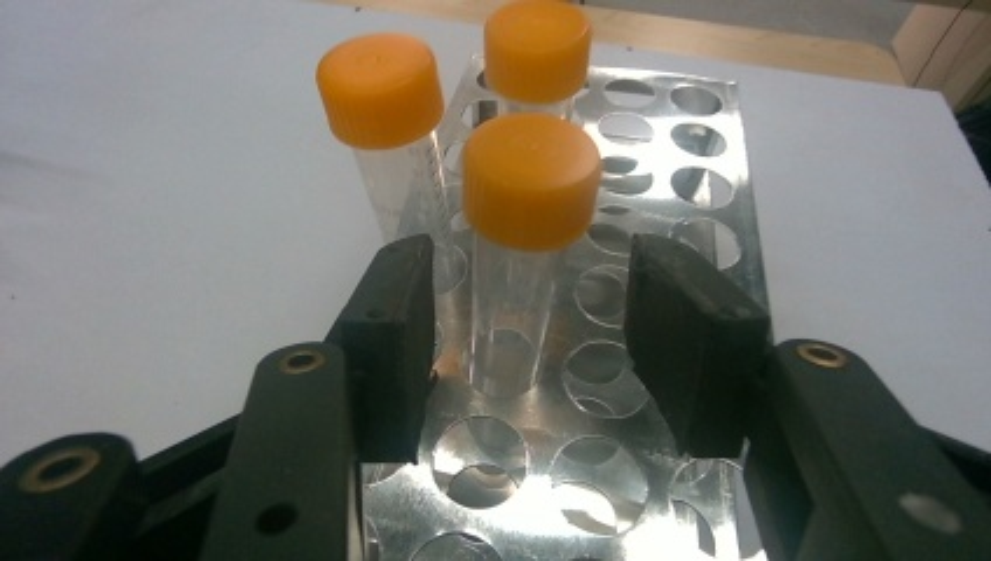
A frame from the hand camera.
**On the horizontal interval spanning the centers of the orange-capped tube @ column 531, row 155 and the orange cap @ column 377, row 71, which end, left or right, is the orange-capped tube at?
[a] right [b] left**
a

**Which way should a wrist camera swing, right or left, to re-center its view from the orange cap @ column 377, row 71 to the orange-capped tube?
[a] left [b] right**
b

